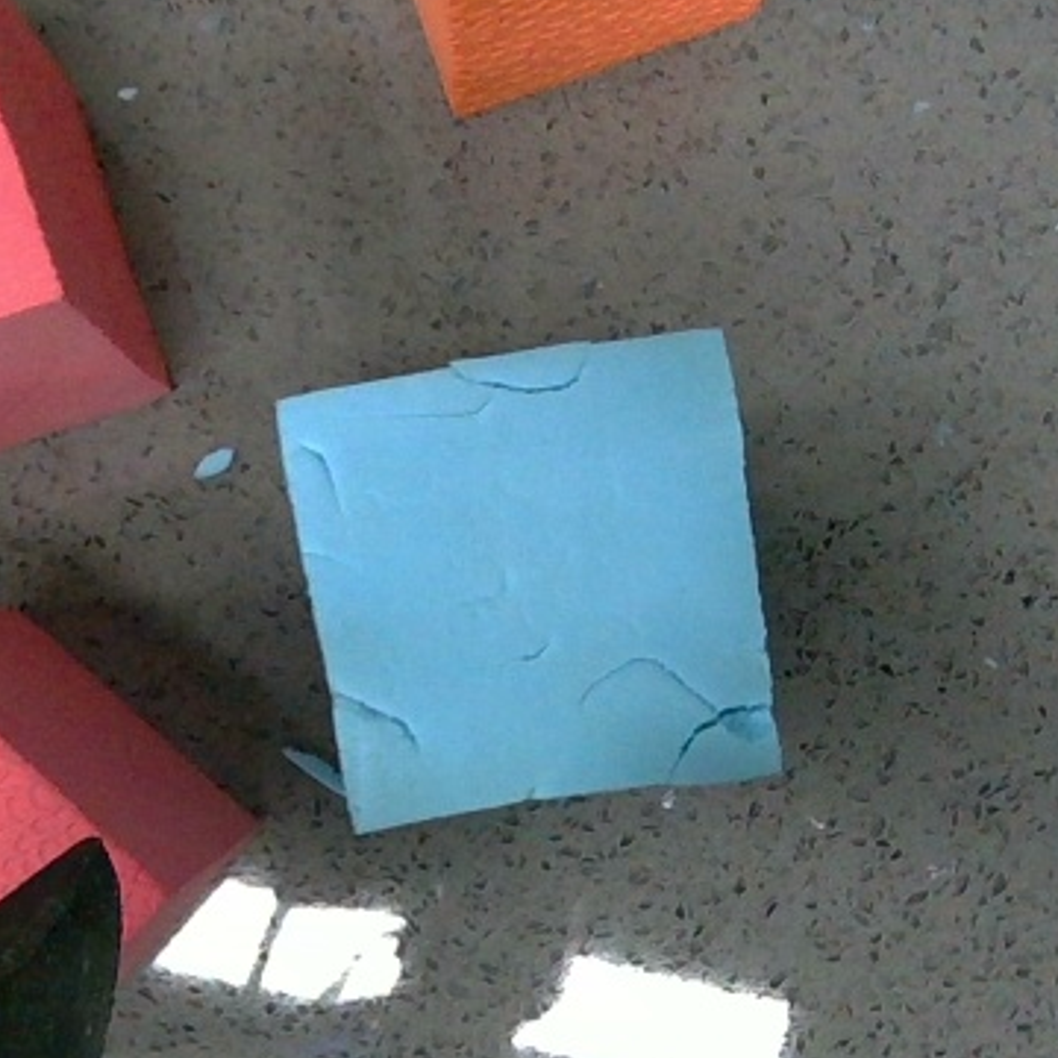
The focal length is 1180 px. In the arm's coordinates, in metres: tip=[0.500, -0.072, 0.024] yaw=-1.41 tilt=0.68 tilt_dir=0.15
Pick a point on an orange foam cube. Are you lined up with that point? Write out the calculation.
Orange foam cube: pixel (577, 13)
Where the gripper would land, going straight down: (527, 875)
Gap right in the image ≈ 0.004 m
Gap up in the image ≈ 0.140 m
Image right, in the arm's axes = (cos(yaw), sin(yaw)) = (cos(-1.41), sin(-1.41)) = (0.160, -0.987)
Image up, in the arm's axes = (-sin(yaw), cos(yaw)) = (0.987, 0.160)
Move = gap right × image right + gap up × image up = 0.004 × (0.160, -0.987) + 0.140 × (0.987, 0.160) = (0.139, 0.018) m
Target = tip + move = (0.500, -0.072) + (0.139, 0.018) = (0.639, -0.054) m
Distance to move = √(0.139² + 0.018²) = 0.140 m
Lined up (within 0.02 m)? 0.140 ≥ 0.02, so no
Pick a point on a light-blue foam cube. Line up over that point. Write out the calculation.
Light-blue foam cube: pixel (533, 577)
Where the gripper would land, going straight down: (527, 875)
Gap right in the image ≈ -0.004 m
Gap up in the image ≈ 0.039 m
Image right, in the arm's axes = (cos(yaw), sin(yaw)) = (cos(-1.41), sin(-1.41)) = (0.160, -0.987)
Image up, in the arm's axes = (-sin(yaw), cos(yaw)) = (0.987, 0.160)
Move = gap right × image right + gap up × image up = -0.004 × (0.160, -0.987) + 0.039 × (0.987, 0.160) = (0.038, 0.010) m
Target = tip + move = (0.500, -0.072) + (0.038, 0.010) = (0.538, -0.062) m
Distance to move = √(0.038² + 0.010²) = 0.039 m
Already lined up (within 0.02 m)? 0.039 ≥ 0.02, so no
